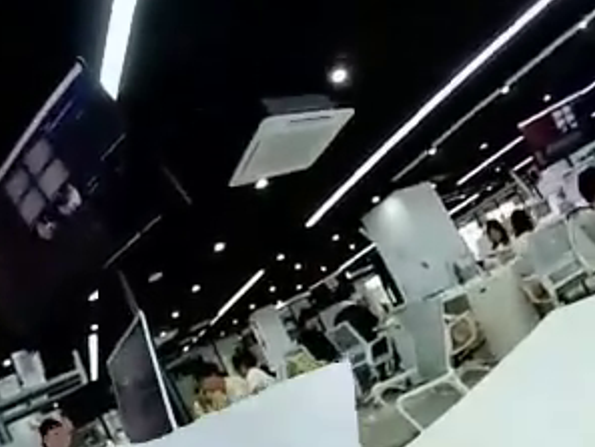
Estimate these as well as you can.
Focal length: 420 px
From the lens, the point at column 323, row 59 is about 3.4 m away.
From the lens, the point at column 547, row 249 is about 3.1 m away.
Comparing how far the point at column 89, row 25 and the point at column 545, row 267 are from the camera, the farther is the point at column 545, row 267.
The estimated depth of the point at column 439, row 383 from the camera is 1.8 m.
The real-world distance between the point at column 89, row 25 and the point at column 439, row 383 is approximately 2.6 m.
From the lens, the point at column 47, row 255 is about 0.8 m away.
The estimated depth of the point at column 141, row 393 from the camera is 0.7 m.
The distance from the point at column 47, row 255 to the point at column 323, row 59 is 3.1 m.
